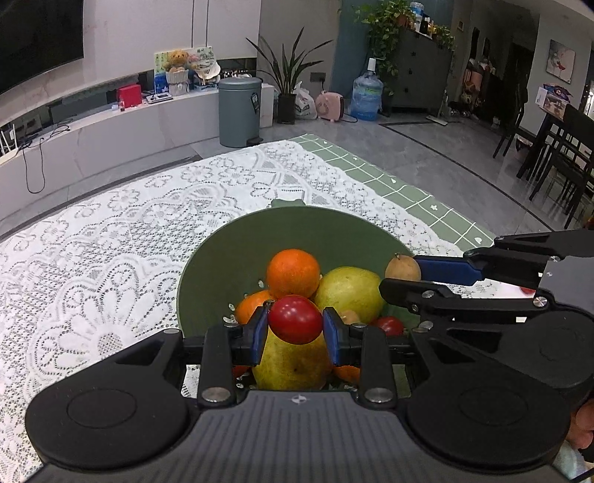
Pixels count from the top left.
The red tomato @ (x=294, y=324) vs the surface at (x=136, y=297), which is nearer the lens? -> The nearer one is the red tomato @ (x=294, y=324).
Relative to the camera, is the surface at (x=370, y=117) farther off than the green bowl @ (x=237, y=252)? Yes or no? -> yes
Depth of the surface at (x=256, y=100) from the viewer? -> I'd estimate 140 centimeters.
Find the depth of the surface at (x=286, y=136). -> The surface at (x=286, y=136) sits about 173 centimeters away.
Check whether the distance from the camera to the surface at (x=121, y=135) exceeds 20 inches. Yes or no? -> yes
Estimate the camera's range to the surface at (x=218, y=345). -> Roughly 9 centimeters.
